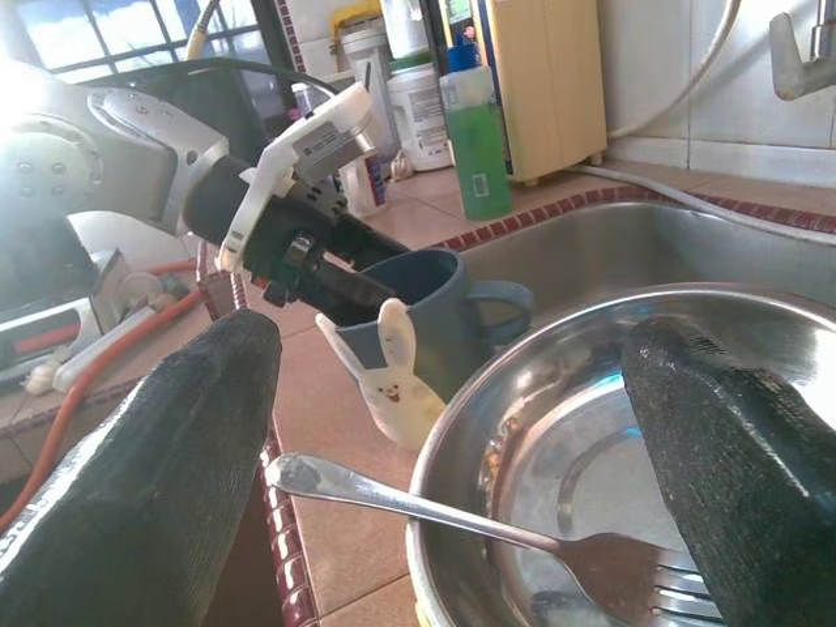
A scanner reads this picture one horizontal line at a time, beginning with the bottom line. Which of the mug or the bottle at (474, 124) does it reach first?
the mug

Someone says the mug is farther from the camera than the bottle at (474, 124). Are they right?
no

